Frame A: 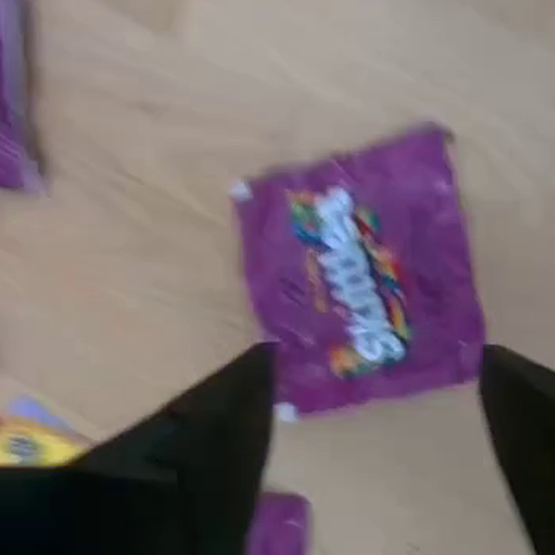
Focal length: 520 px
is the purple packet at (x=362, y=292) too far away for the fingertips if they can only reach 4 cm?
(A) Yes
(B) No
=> (A)
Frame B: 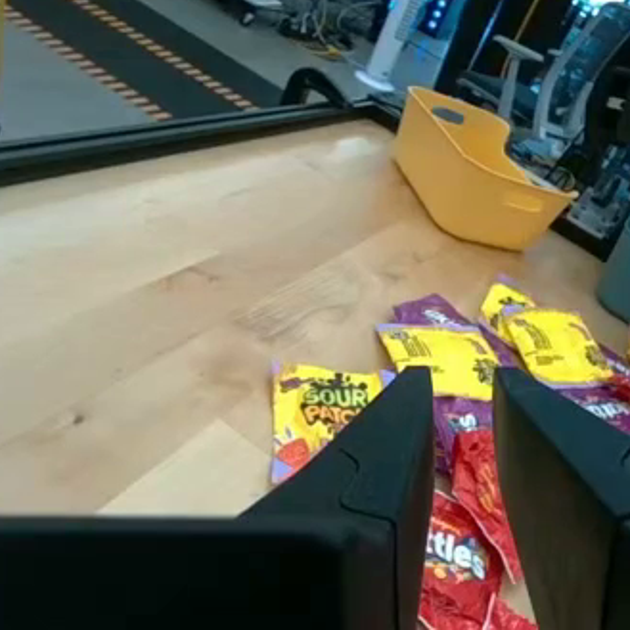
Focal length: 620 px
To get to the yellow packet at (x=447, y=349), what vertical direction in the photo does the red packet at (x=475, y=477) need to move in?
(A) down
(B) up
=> (B)
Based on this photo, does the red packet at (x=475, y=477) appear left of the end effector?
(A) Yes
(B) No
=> (B)
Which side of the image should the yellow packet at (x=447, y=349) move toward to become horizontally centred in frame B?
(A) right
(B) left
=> (B)
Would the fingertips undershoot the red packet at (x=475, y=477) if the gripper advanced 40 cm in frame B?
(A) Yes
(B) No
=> (B)
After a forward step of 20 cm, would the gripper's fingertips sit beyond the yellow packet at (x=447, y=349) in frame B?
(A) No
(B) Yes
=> (A)
